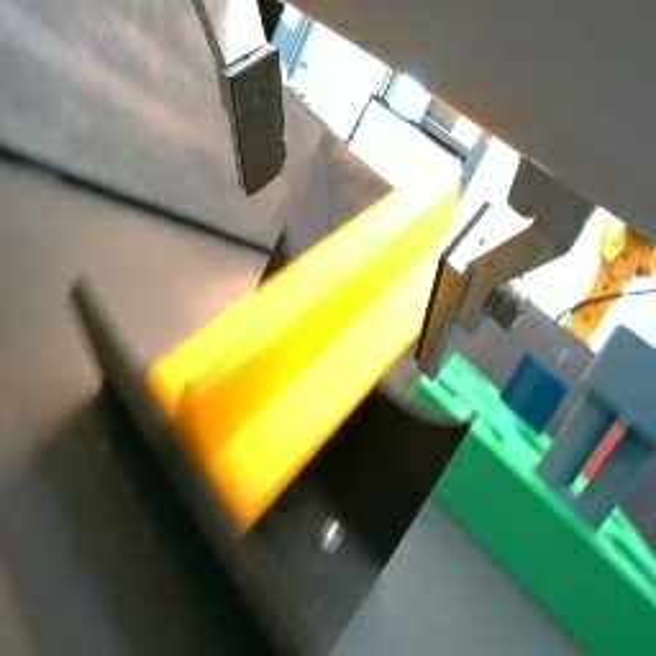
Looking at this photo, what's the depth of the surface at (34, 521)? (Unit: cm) Depth: 11 cm.
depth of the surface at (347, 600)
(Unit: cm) That's 16 cm.
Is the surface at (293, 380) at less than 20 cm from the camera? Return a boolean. true
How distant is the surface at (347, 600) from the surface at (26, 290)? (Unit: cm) approx 17 cm
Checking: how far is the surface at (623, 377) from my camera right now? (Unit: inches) Approximately 10 in.
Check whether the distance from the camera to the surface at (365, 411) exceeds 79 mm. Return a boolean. true
